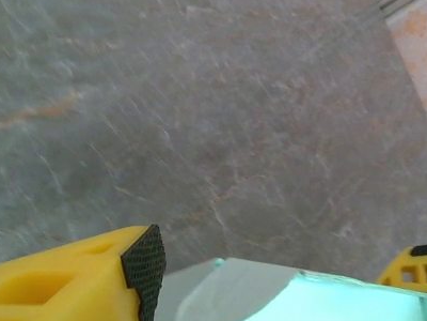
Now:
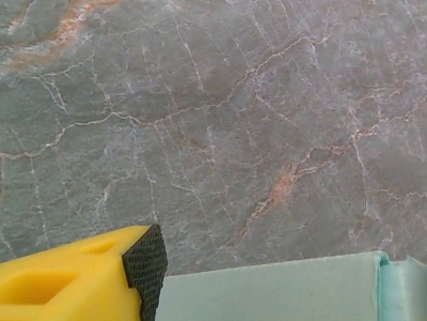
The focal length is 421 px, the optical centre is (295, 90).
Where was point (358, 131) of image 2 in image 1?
[216, 195]
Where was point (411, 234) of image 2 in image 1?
hidden
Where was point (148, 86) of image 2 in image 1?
[9, 200]
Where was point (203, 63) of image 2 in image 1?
[60, 170]
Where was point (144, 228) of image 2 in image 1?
on the gripper
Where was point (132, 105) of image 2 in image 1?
out of view
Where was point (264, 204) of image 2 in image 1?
hidden
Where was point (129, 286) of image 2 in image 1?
on the gripper
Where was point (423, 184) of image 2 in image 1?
[284, 228]
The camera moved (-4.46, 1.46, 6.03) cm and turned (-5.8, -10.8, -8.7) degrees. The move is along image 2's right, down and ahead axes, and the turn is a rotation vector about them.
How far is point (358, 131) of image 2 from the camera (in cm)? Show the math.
In image 1: (216, 195)
Lens distortion: small
With the camera's turn undone = (216, 195) rotated by (5.8, 10.8, 8.7) degrees = (286, 142)
Parallax in x = 286 - 358 = -72 px
Pixels from centre = 286 - 295 = -9 px
Depth = (focal length * move right - pixels from centre * move ahead) / parallax = (421 * (-4.46) - (-9) * 6.03) / (-72) = (-1877.66 - (-54.27)) / (-72) = -1823.39 / (-72) = 25.3 cm
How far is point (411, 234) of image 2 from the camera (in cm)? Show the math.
In image 1: hidden, so can't triangulate
Depth by eye ≈ 25.7 cm
